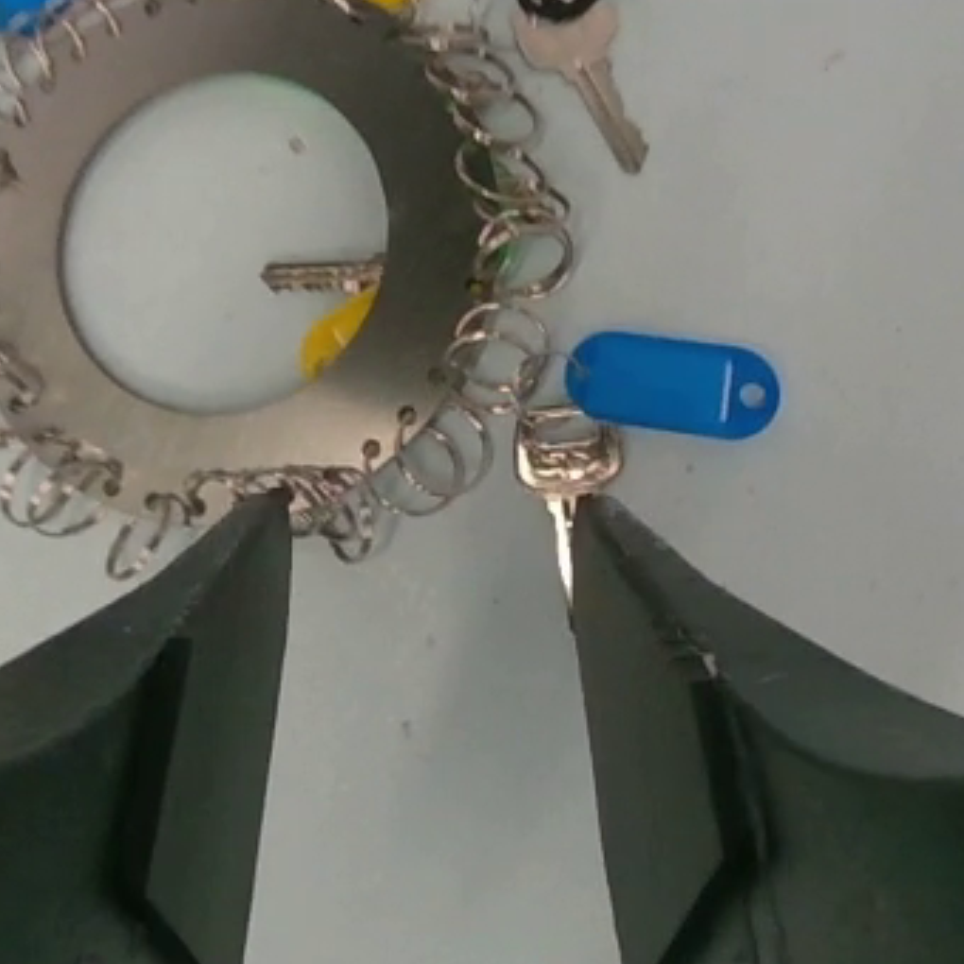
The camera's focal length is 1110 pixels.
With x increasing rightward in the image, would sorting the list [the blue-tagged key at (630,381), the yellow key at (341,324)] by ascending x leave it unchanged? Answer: no
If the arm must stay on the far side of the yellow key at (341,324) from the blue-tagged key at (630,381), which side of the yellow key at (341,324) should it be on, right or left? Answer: left
